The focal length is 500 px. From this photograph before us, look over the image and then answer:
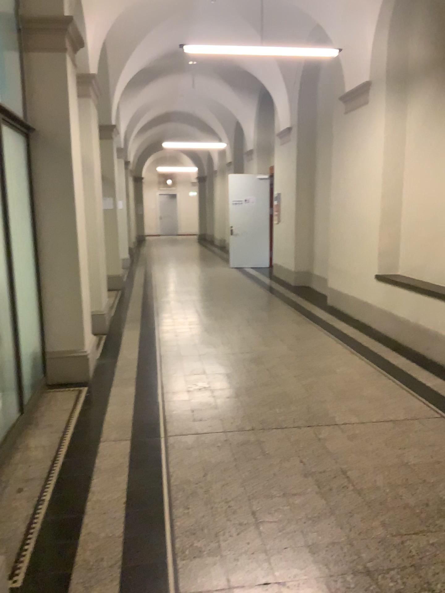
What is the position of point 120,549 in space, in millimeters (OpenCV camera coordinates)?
(-457, 1173, 2244)

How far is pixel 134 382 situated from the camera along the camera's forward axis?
14.2 feet

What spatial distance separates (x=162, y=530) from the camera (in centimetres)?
236

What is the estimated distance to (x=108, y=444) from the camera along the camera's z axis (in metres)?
3.23

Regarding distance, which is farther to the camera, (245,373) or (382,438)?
(245,373)

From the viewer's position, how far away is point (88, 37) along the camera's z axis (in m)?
4.96

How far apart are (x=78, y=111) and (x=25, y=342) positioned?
2.19 m

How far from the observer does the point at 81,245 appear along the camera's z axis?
453 cm

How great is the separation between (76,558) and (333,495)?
4.31 feet

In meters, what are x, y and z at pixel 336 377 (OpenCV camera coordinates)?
(1.02, 0.78, 4.39)

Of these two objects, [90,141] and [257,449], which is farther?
[90,141]

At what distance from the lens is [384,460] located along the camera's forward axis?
2973 millimetres

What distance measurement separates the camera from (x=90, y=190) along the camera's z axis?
484 centimetres

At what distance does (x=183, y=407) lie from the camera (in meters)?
3.78

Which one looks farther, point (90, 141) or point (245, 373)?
point (90, 141)

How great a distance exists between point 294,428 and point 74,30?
11.8 feet

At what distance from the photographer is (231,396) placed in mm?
3998

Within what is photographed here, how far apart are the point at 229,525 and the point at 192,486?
393 mm

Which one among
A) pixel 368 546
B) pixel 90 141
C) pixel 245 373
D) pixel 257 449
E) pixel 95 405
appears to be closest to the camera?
pixel 368 546

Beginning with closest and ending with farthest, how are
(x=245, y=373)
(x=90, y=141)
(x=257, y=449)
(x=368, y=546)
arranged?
(x=368, y=546) < (x=257, y=449) < (x=245, y=373) < (x=90, y=141)

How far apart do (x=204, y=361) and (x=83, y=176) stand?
2.09 meters

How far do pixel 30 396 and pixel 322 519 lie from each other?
94.6 inches

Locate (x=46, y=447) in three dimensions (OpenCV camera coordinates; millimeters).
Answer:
(-1125, 1009, 3182)
